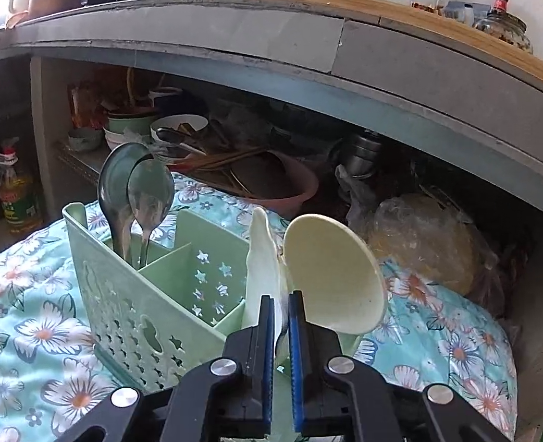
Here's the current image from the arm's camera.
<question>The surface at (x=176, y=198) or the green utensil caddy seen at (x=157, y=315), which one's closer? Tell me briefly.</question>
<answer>The green utensil caddy seen at (x=157, y=315), I think.</answer>
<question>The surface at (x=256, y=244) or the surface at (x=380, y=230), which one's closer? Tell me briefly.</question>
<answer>The surface at (x=256, y=244), I think.</answer>
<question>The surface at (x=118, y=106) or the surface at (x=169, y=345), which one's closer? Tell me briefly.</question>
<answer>The surface at (x=169, y=345), I think.</answer>
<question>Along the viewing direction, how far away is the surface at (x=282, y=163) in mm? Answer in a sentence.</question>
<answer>That's 739mm.</answer>
